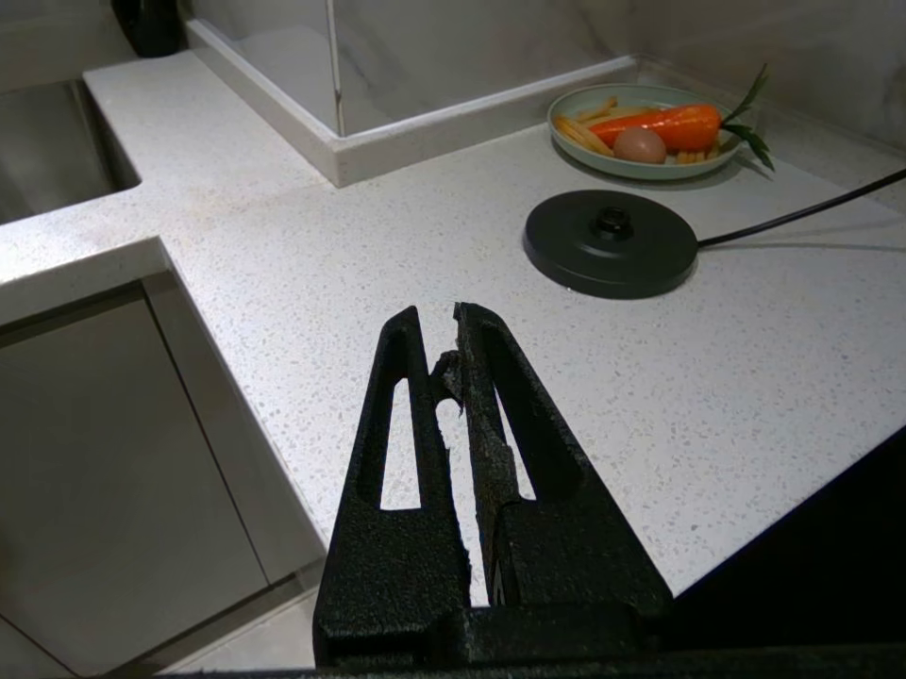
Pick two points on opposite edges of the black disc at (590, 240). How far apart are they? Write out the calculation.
Real size ≈ 14.0 cm
Endpoints: (525, 230), (695, 258)
Size in the image = sqrt((695 - 525)^2 + (258 - 230)^2) = 172 px
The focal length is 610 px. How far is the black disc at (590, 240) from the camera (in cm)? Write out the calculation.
Distance from the camera = focal length * real size / size in the image = 610 * 14.0 / 172 = 49.7 cm
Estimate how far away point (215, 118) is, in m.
0.747
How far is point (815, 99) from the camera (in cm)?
61.2
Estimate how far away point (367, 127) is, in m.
0.610
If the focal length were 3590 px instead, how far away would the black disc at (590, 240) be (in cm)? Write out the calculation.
Distance from the camera = focal length * real size / size in the image = 3590 * 14.0 / 172 = 292.2 cm
